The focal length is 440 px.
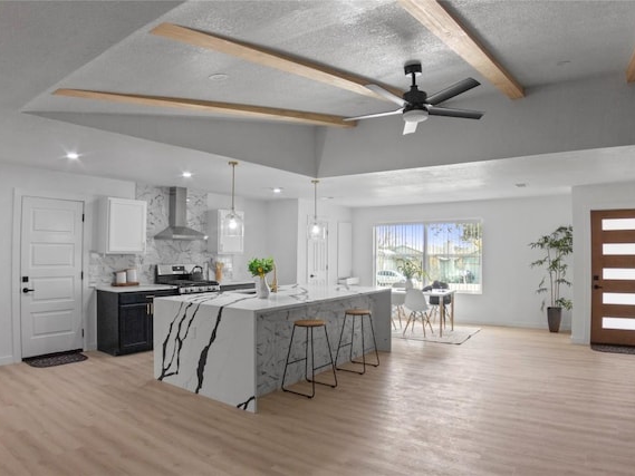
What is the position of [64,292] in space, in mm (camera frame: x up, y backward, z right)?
(-748, -5995, -3468)

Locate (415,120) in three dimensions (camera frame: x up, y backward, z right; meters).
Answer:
(0.94, -3.51, 0.79)

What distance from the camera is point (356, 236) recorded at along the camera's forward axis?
1050cm

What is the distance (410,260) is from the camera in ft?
31.9

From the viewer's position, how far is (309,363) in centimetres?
498

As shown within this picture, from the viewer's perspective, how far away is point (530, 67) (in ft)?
12.5

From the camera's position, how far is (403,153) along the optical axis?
17.2 feet

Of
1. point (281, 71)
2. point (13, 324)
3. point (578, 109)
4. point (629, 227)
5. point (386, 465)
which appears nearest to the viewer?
point (386, 465)

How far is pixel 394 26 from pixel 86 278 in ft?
17.7

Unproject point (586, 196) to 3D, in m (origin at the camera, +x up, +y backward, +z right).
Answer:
(0.65, -6.91, 4.23)

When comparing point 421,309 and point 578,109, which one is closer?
point 578,109

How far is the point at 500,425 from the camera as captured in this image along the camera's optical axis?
11.7 feet

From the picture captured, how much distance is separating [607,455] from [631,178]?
4.63 m

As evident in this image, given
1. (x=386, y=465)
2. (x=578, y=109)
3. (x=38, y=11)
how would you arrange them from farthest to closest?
(x=578, y=109) → (x=386, y=465) → (x=38, y=11)

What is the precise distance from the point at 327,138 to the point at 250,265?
7.38 ft

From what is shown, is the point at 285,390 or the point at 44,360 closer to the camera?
the point at 285,390

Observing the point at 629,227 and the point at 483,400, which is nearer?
the point at 483,400

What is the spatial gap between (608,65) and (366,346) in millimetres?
4213

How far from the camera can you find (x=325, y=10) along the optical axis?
2.62m

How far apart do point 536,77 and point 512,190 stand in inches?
142

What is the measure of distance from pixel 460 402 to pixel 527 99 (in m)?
3.05

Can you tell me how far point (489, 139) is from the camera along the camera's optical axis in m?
4.65

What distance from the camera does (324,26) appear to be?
9.29 ft
